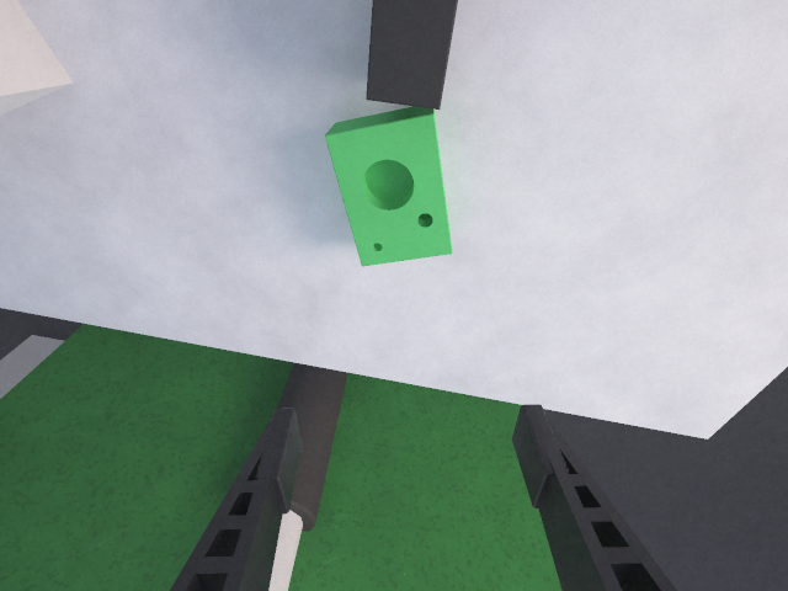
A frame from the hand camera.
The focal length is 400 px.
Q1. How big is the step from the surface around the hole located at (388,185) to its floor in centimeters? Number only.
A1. 1.3

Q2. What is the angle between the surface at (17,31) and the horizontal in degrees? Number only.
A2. 90

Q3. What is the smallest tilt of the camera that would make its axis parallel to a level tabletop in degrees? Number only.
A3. 55

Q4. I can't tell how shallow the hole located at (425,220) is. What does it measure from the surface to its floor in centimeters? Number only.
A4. 1.0

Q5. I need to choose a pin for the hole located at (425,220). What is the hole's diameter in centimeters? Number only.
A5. 0.8

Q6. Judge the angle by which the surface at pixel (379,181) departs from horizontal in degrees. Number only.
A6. 0

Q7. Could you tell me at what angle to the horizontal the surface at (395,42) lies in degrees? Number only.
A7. 0

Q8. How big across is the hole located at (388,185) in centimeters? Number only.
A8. 2.8

